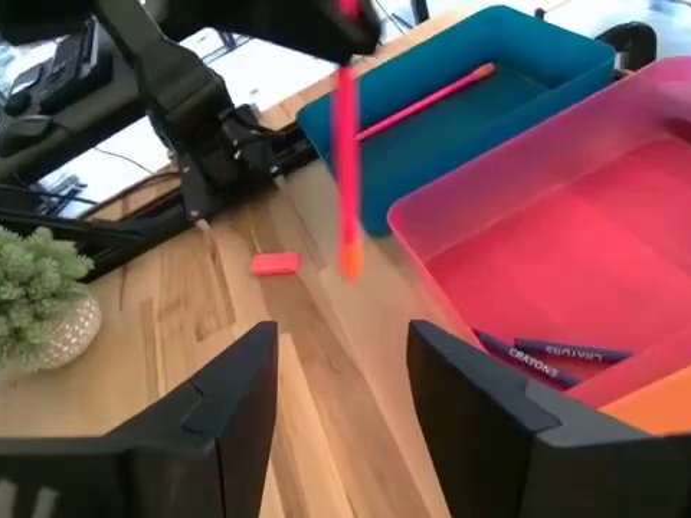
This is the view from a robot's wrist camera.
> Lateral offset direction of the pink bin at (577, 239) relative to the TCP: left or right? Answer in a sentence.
With the gripper as reference, the pink bin at (577, 239) sits to the right.
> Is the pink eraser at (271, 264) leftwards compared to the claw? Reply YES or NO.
YES
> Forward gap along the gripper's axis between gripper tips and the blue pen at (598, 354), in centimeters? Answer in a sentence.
The approach depth from the fingertips to the blue pen at (598, 354) is about 15.9 cm.
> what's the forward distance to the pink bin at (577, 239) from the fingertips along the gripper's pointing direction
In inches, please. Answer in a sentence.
Along where the gripper points, the separation between its tips and the pink bin at (577, 239) is 9.7 in.
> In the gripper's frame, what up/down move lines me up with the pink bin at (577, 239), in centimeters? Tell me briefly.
It's 5.5 cm down.
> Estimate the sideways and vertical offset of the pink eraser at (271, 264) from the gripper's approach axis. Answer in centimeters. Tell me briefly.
Shift 4.4 cm to the left and 11.4 cm down.
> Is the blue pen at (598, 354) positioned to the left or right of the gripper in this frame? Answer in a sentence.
The side of the gripper that the blue pen at (598, 354) is on is the right.
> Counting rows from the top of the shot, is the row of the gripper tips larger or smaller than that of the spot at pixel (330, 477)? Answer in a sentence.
The row number is smaller for the gripper tips.
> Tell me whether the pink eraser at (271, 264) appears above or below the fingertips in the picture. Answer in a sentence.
In the picture, the pink eraser at (271, 264) is above the fingertips.
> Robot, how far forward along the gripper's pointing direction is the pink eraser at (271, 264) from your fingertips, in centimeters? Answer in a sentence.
The fingertips would come level with the pink eraser at (271, 264) after a forward move of 34.4 cm.
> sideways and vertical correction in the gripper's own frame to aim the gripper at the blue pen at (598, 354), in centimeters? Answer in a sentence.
The gripper should go 17.7 cm to the right and 10.4 cm down.
